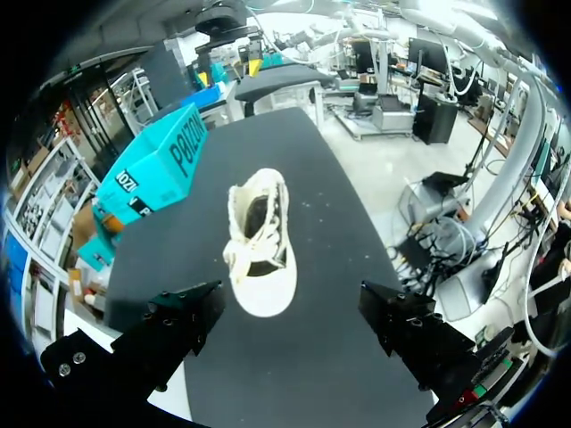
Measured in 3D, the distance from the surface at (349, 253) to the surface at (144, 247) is 468mm.
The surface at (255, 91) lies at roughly 1078mm from the camera.
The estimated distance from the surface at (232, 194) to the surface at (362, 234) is 219mm.
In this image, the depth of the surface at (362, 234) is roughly 304mm.
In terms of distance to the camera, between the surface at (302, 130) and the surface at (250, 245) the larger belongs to the surface at (302, 130).
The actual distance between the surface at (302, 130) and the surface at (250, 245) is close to 451mm.
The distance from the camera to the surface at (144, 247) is 367mm.
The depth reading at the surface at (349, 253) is 288mm.
